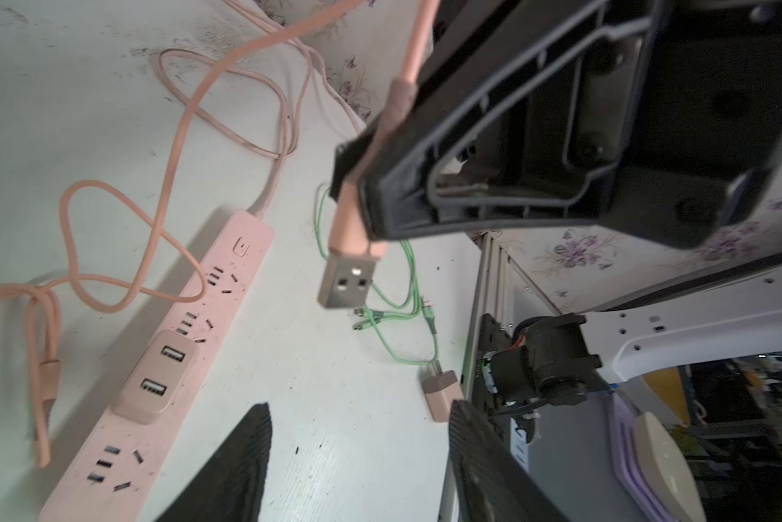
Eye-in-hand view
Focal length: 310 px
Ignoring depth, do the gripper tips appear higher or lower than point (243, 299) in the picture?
lower

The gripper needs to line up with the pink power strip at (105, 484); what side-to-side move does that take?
14.4 cm to the left

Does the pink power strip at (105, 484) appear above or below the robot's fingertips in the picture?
below

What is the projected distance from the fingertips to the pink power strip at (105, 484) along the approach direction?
3.5 cm

